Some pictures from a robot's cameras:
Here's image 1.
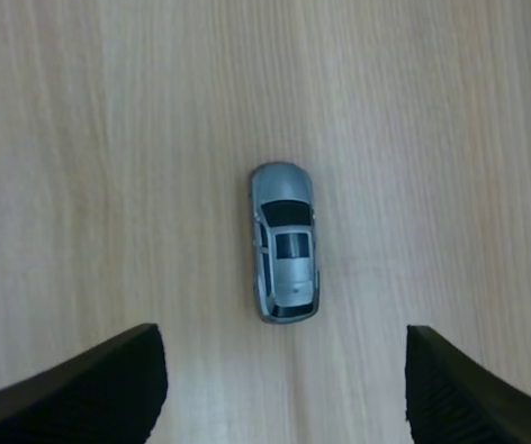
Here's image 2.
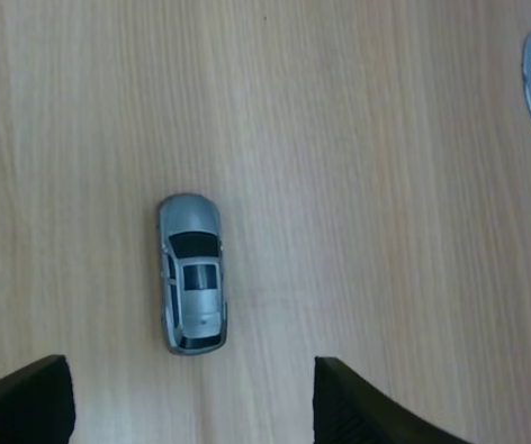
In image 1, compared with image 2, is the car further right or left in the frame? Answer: right
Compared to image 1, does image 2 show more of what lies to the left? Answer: no
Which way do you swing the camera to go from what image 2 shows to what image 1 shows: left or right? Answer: left
